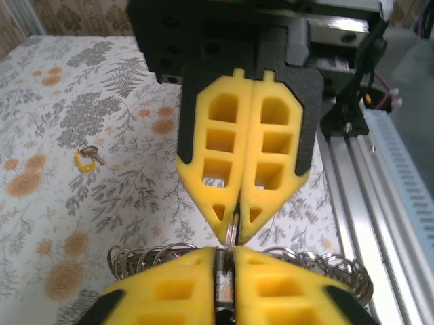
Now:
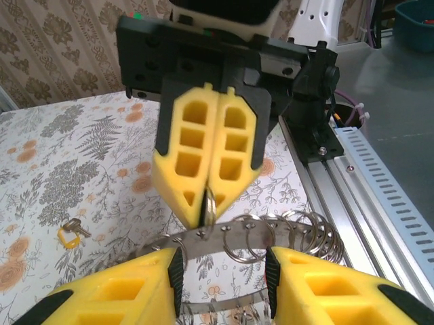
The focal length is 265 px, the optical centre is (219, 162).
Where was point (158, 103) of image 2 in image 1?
hidden
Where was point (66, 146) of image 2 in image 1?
[91, 78]
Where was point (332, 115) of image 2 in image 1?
[363, 96]
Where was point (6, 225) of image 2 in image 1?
[26, 140]
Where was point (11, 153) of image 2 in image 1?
[36, 75]
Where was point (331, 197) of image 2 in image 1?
[347, 172]
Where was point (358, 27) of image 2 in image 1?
[409, 13]
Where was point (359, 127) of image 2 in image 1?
[388, 112]
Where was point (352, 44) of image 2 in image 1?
[399, 30]
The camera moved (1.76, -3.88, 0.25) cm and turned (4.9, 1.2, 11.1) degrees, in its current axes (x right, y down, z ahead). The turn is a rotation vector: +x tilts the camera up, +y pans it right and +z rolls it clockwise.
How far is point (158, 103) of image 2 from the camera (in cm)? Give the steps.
Same point in image 1: hidden, so can't triangulate
Estimated depth ≈ 62.5 cm
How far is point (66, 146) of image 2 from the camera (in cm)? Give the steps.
Same point in image 1: (91, 78)
Lens distortion: small
With the camera's turn undone = (91, 78) rotated by (-4.9, -1.2, -11.1) degrees = (75, 128)
Shift in y = 128 - 146 = -18 px
Pixels from centre = 128 - 162 = -34 px
Depth = (focal length · move down - pixels from centre · move ahead) / shift = (265 · (-3.88) - (-34) · 0.25) / (-18) = (-1028.2 - (-8.5)) / (-18) = -1019.7 / (-18) = 56.7 cm
